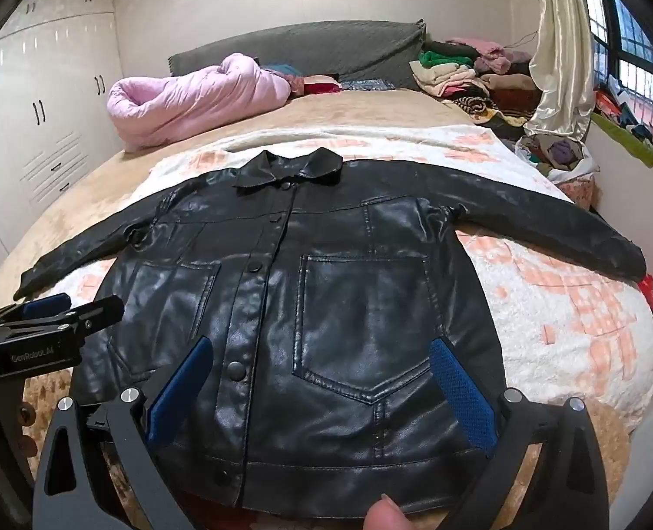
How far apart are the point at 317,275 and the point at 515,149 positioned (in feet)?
5.38

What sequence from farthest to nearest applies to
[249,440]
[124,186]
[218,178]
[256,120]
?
[256,120] → [124,186] → [218,178] → [249,440]

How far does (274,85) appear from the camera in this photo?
1147mm

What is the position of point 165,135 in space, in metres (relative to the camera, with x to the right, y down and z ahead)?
(-0.723, -0.587, 0.938)

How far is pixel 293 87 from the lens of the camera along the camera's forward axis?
4.419 ft

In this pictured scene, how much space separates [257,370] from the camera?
0.667 feet

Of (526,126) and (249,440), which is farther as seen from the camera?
(526,126)

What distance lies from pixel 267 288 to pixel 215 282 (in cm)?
6.0

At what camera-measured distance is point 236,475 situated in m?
0.14

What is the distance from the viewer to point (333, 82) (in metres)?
1.59

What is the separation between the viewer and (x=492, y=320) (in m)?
0.20

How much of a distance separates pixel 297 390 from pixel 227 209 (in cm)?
31.0

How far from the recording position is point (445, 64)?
1210 millimetres

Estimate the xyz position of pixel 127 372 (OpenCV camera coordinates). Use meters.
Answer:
(-0.204, 0.111, 0.200)

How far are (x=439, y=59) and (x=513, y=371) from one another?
6.117 ft

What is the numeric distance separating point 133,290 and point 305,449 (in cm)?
26.6

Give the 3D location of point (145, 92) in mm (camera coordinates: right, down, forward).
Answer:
(-875, -843, 864)

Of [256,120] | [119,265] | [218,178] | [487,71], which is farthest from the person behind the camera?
[487,71]

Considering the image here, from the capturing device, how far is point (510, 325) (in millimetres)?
208

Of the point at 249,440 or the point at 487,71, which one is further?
the point at 487,71

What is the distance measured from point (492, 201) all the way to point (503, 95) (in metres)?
1.60

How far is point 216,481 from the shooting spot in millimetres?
139

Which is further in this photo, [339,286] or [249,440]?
[339,286]
